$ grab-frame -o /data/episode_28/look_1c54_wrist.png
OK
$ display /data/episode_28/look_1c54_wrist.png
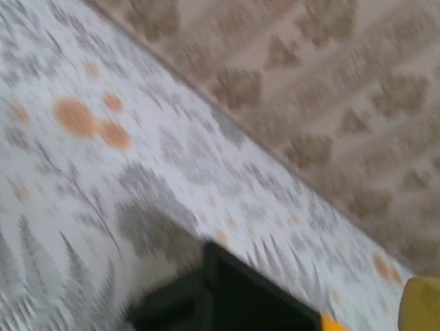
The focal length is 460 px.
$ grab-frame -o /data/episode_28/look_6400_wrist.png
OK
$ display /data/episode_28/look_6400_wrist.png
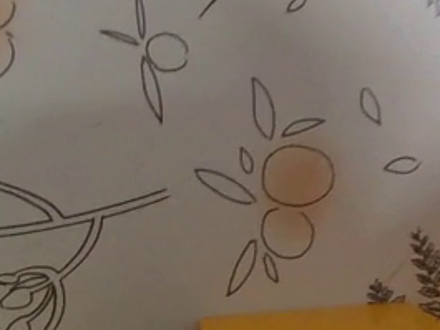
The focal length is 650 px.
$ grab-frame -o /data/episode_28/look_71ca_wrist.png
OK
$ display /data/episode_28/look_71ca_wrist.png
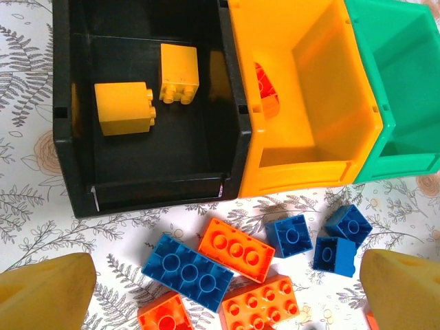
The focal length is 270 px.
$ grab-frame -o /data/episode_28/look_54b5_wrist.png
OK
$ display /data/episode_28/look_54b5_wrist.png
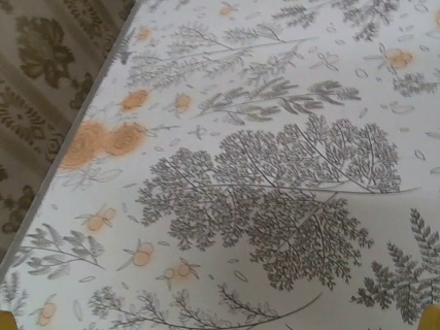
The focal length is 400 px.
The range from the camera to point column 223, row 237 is 22.4 centimetres.
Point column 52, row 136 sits 39.2 centimetres from the camera.
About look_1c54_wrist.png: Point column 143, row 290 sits 35.0 centimetres from the camera.
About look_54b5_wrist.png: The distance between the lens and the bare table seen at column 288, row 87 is 27.0 centimetres.
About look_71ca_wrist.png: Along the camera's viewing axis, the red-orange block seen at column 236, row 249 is 23.2 centimetres out.
